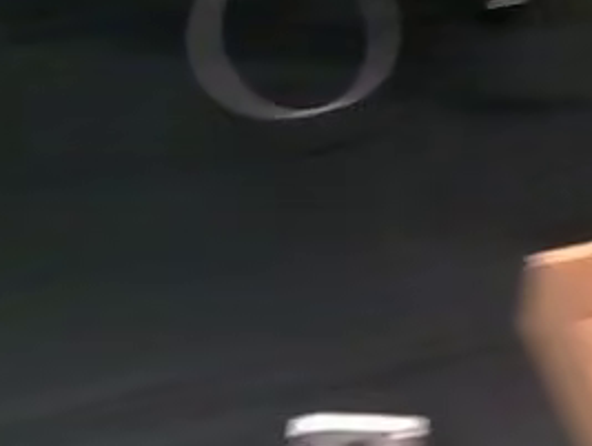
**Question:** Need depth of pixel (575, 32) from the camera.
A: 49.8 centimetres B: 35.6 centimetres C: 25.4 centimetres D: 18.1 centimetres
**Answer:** A: 49.8 centimetres

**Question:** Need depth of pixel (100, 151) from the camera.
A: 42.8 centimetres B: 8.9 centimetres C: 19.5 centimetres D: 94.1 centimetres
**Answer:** A: 42.8 centimetres

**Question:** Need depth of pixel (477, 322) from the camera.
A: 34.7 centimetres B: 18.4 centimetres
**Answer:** A: 34.7 centimetres

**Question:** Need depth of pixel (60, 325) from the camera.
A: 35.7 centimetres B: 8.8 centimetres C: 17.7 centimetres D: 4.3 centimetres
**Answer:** A: 35.7 centimetres

